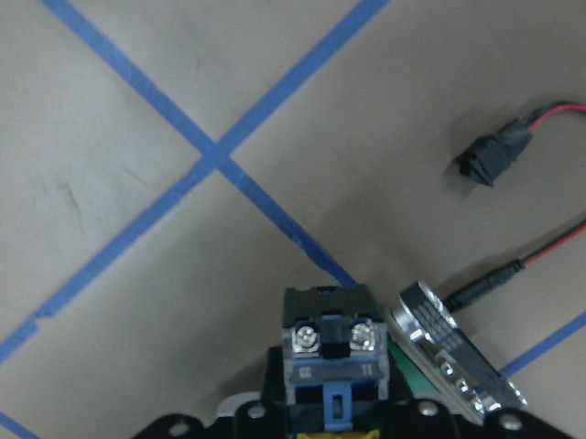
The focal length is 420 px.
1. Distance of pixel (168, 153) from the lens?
23.2 cm.
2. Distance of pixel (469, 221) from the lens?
25.1 cm.
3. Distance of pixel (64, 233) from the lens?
24.5 cm.
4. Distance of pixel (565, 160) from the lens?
24.1 cm.
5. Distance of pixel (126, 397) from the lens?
28.4 cm.
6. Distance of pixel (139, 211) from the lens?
24.2 cm.
